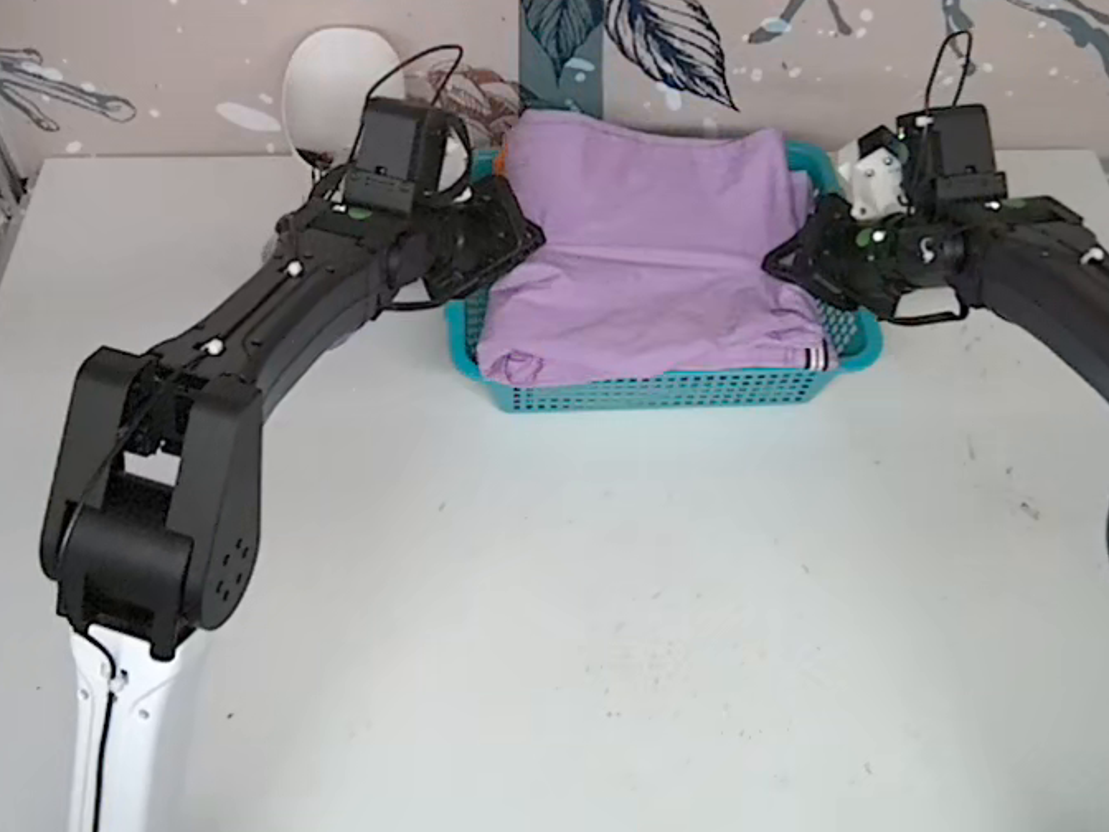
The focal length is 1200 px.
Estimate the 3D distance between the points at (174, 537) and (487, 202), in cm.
40.7
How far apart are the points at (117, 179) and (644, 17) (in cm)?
56.0
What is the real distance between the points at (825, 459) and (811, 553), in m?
0.10
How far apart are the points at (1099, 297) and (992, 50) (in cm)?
61.0
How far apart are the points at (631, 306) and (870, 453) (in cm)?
24.0
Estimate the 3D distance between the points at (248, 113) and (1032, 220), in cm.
77.0
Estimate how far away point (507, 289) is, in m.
0.97
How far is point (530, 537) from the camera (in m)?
0.97
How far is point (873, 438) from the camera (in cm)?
102.5
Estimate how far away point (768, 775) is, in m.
0.85
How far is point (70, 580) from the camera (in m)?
0.60
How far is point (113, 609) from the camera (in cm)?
60.9
